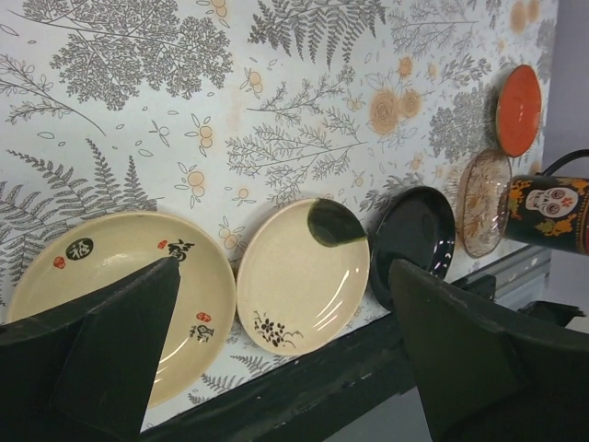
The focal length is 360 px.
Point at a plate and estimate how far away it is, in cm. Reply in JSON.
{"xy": [306, 262], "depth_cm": 35.0}
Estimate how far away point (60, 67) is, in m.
0.220
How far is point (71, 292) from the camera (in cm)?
24.2
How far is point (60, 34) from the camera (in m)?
0.217
